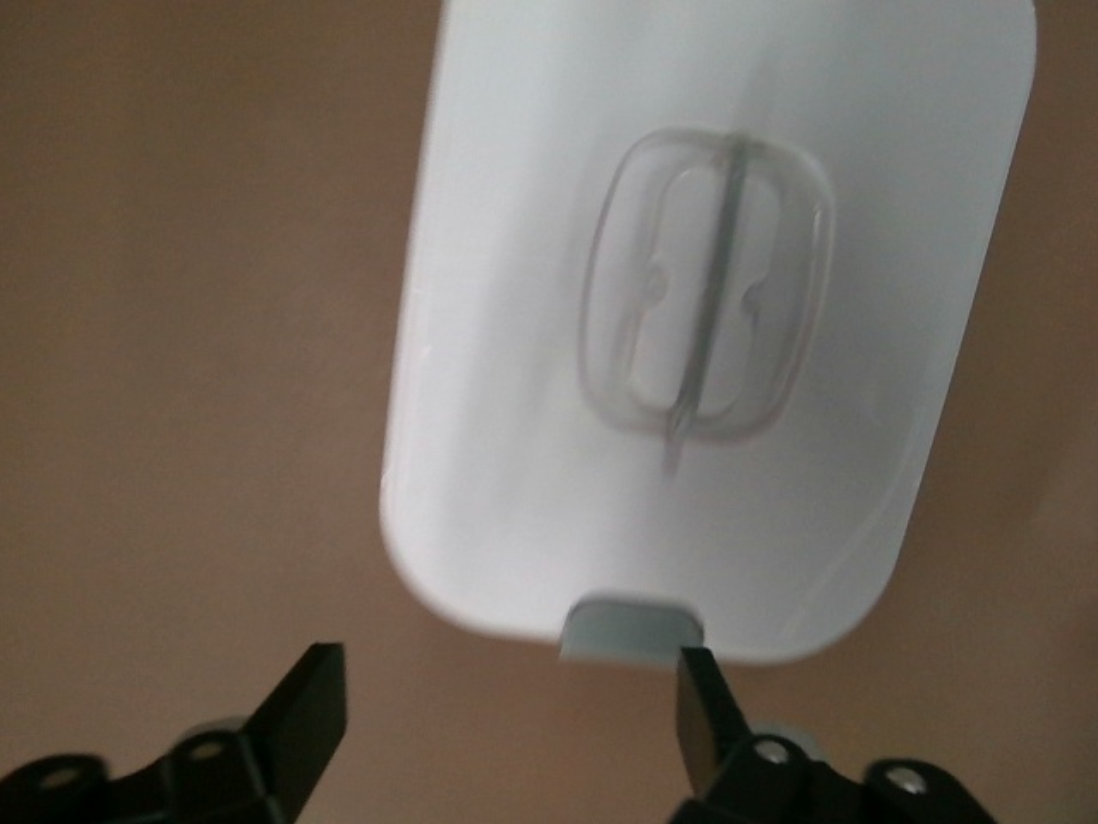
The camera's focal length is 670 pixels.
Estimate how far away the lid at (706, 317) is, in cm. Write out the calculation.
Actual size ≈ 24.6 cm
Edge pixels: (405, 280), (958, 349)
Size in the image = √((958 - 405)² + (349 - 280)²) = 557 px
Distance from the camera = focal length · actual size / size in the image = 670 · 24.6 / 557 = 29.6 cm
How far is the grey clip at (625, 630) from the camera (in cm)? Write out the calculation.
Actual size ≈ 6.4 cm
Edge pixels: (564, 624), (704, 638)
Size in the image = √((704 - 564)² + (638 - 624)²) = 141 px
Distance from the camera = focal length · actual size / size in the image = 670 · 6.4 / 141 = 30.4 cm
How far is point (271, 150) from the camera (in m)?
0.33
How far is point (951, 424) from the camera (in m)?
0.44
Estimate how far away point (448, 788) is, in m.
0.43
